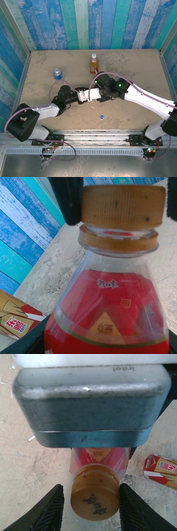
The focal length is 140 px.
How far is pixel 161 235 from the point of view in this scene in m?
0.311

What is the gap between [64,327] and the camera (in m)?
0.058

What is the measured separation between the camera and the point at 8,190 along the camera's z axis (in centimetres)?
61.0

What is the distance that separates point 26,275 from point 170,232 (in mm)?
528

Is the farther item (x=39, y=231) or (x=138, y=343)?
(x=39, y=231)

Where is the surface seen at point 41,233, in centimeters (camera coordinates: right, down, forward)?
(-22.3, -15.3, 69.9)

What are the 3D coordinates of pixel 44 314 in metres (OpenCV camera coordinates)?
(-0.100, 0.112, 0.334)

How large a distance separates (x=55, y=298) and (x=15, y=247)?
34.0 cm

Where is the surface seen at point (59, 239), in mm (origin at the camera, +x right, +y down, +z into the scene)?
(-131, -117, 669)

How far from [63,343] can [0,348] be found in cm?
41.2

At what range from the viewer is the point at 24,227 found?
0.638 metres

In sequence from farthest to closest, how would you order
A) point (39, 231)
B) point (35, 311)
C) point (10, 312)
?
point (39, 231) > point (35, 311) > point (10, 312)

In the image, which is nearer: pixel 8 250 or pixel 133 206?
pixel 133 206

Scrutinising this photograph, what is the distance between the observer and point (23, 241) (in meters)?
0.625

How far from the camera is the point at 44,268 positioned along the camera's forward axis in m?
0.548

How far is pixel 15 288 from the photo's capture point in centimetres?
57.1

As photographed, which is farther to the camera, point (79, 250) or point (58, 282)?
point (79, 250)

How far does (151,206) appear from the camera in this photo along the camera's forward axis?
48 millimetres

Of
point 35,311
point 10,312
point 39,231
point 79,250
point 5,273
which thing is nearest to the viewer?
point 10,312

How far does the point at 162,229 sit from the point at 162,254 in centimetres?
8.2

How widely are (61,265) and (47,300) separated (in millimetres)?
132

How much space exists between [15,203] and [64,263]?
373mm

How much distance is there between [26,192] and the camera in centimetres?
67.0
